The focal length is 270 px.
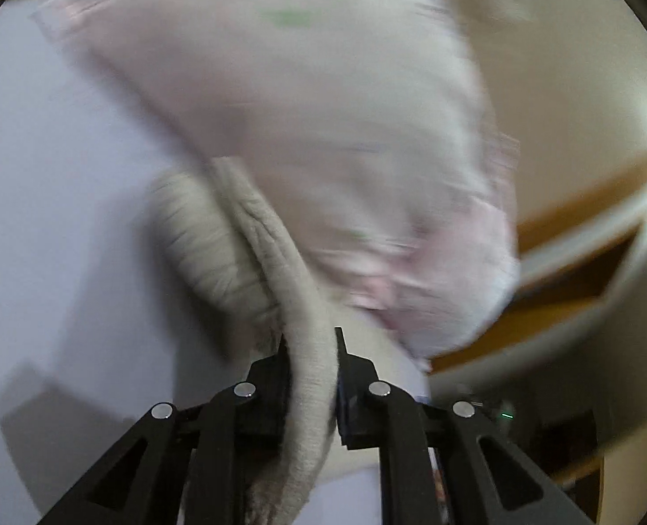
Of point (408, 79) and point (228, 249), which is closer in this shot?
point (228, 249)

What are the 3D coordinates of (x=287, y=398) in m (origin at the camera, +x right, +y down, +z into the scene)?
(-0.010, 0.040, 0.073)

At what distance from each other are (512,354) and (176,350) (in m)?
2.137

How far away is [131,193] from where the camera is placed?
11.8 centimetres

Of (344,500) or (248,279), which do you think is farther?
(344,500)

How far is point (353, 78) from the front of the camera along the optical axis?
17.1 centimetres

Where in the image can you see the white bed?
(49, 201)

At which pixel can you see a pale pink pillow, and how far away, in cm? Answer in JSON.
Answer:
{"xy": [314, 135], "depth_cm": 19.7}

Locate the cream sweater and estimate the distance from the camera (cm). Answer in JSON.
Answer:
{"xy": [309, 405], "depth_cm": 7.1}

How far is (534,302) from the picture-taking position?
4.829ft

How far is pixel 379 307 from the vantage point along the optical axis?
17.13 inches

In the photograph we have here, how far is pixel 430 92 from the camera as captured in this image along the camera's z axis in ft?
0.650

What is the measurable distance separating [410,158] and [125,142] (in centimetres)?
23.8

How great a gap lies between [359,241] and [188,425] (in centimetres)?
26.8

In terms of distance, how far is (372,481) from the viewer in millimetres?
218

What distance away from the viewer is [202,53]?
132 mm

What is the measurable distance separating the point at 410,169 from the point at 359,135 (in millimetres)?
76

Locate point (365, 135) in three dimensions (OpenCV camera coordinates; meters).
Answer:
(0.036, -0.106, 0.209)

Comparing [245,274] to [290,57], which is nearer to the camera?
[245,274]

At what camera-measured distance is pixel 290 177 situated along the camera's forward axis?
0.229 m
